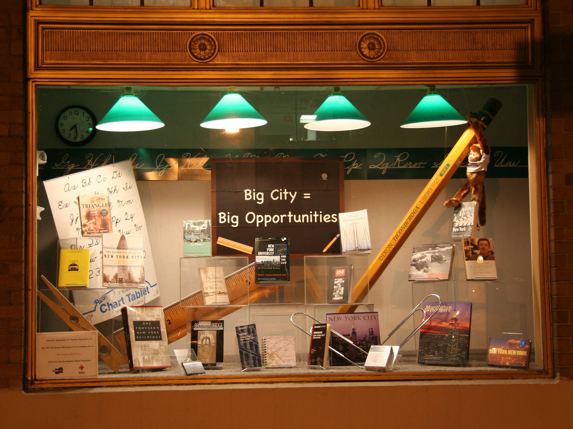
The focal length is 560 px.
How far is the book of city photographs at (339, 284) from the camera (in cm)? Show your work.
Edge pixels: (340, 266), (337, 303)
Physical span ≈ 24.3 cm
Span in pixels = sqrt((340 - 337)^2 + (303 - 266)^2) = 37 px
Depth = focal length * physical span / span in pixels = 560 * 24.3 / 37 = 367.8 cm
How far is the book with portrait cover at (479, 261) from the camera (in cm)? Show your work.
Edge pixels: (479, 238), (479, 280)
Physical span ≈ 27.8 cm
Span in pixels = 280 - 238 = 42 px
Depth = focal length * physical span / span in pixels = 560 * 27.8 / 42 = 370.7 cm
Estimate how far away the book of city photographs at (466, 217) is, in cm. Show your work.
Edge pixels: (466, 201), (463, 238)
Physical span ≈ 25.1 cm
Span in pixels = sqrt((466 - 463)^2 + (238 - 201)^2) = 37 px
Depth = focal length * physical span / span in pixels = 560 * 25.1 / 37 = 379.9 cm
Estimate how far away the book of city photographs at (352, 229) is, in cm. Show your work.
Edge pixels: (354, 211), (354, 254)
Physical span ≈ 29.6 cm
Span in pixels = 254 - 211 = 43 px
Depth = focal length * physical span / span in pixels = 560 * 29.6 / 43 = 385.5 cm
